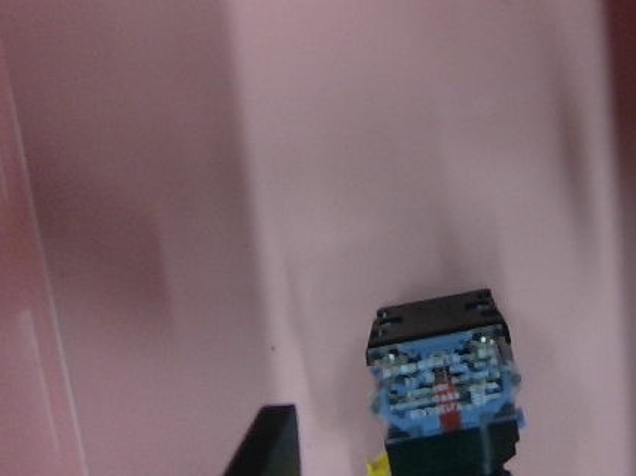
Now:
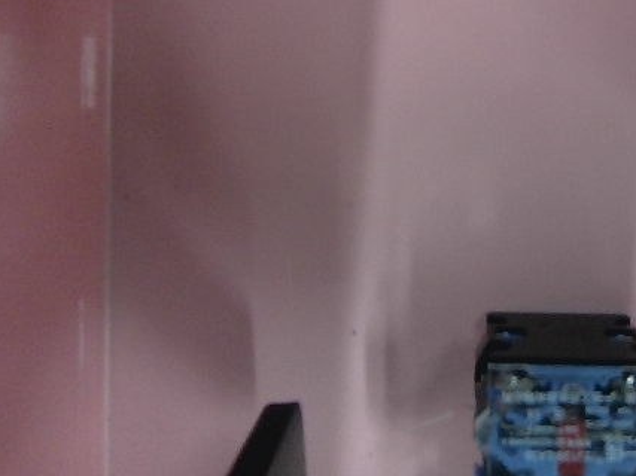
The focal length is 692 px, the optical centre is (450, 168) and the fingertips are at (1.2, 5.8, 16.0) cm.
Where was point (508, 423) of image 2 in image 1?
[393, 392]
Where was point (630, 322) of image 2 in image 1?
[490, 293]
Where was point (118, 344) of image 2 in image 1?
[76, 378]
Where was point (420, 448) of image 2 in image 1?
[349, 432]
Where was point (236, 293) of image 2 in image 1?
[168, 327]
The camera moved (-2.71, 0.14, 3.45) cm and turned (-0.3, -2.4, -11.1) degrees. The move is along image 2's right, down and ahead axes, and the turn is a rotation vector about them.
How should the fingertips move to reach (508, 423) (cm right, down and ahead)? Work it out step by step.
Same point in image 1: (393, 392)
Lens distortion: small
Without the rotation = (393, 392) rotated by (0.3, 2.4, 11.1) degrees = (381, 375)
Disparity in x = 381 - 508 = -127 px
Pixels from centre = 381 - 450 = -69 px
Depth = (focal length · move right - pixels from centre · move ahead) / disparity = (692 · (-2.71) - (-69) · 3.45) / (-127) = (-1875.32 - (-238.05)) / (-127) = -1637.27 / (-127) = 12.9 cm
Right of the camera = (x - centre x) · depth / focal length = (508 - 450) · 12.9 / 692 = 1.1 cm
Down from the camera = (y - centre y) · depth / focal length = (423 - 168) · 12.9 / 692 = 4.8 cm
From the fingertips = (right, down, depth) - fingertips = (1.1, 4.8, 12.9) - (1.2, 5.8, 16.0) = (-0.1, -1.0, -3.1) cm
Between the fingers? maybe
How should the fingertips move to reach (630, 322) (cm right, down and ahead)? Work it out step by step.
Same point in image 1: (490, 293)
Lens distortion: small
Without the rotation = (490, 293) rotated by (0.3, 2.4, 11.1) degrees = (494, 298)
Disparity in x = 494 - 630 = -136 px
Pixels from centre = 494 - 450 = 44 px
Depth = (focal length · move right - pixels from centre · move ahead) / disparity = (692 · (-2.71) - 44 · 3.45) / (-136) = (-1875.32 - 151.8) / (-136) = -2027.12 / (-136) = 14.9 cm
Right of the camera = (x - centre x) · depth / focal length = (630 - 450) · 14.9 / 692 = 3.9 cm
Down from the camera = (y - centre y) · depth / focal length = (322 - 168) · 14.9 / 692 = 3.3 cm
From the fingertips = (right, down, depth) - fingertips = (3.9, 3.3, 14.9) - (1.2, 5.8, 16.0) = (2.7, -2.5, -1.1) cm
Between the fingers? no
